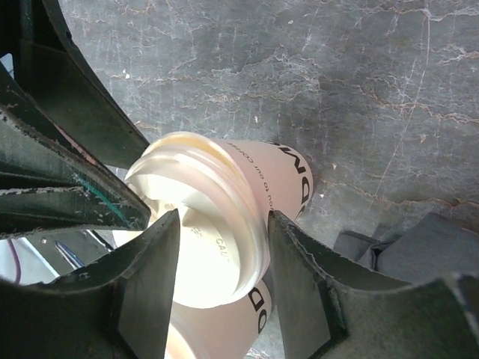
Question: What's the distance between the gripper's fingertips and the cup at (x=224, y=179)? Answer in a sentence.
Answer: The gap from the gripper tips to the cup at (x=224, y=179) is around 0.020 metres.

